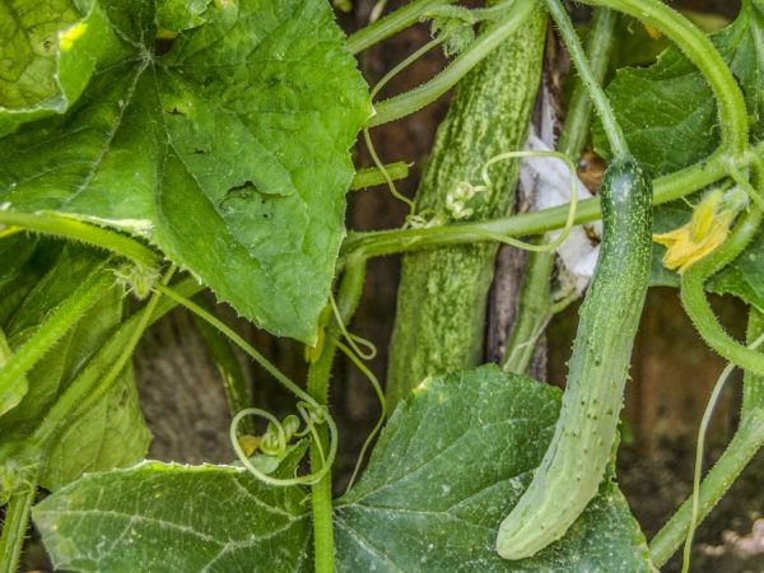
**Question:** I'd like to know the distance between the small cucumber near (592,372) and the yellow flower near (699,232).
**Answer:** approximately 11.4 centimeters

**Question:** 9 centimeters wide hole, the long green cucumber near (456,161) pass or not
(yes/no)
**Answer:** yes

**Question:** Could you tell me the width of the curly tendril near (302,406)?
**Answer:** approximately 4.1 centimeters

**Question:** In the real world, how long is the small cucumber near (592,372)?
**Answer:** approximately 17.2 centimeters

**Question:** How far from the camera would you say the long green cucumber near (456,161) is?
**Answer:** approximately 91.7 centimeters

**Question:** What does the yellow flower measure lengthwise?
**Answer:** approximately 5.1 centimeters

**Question:** Report the depth value at the curly tendril near (302,406).
**Answer:** approximately 88.0 centimeters

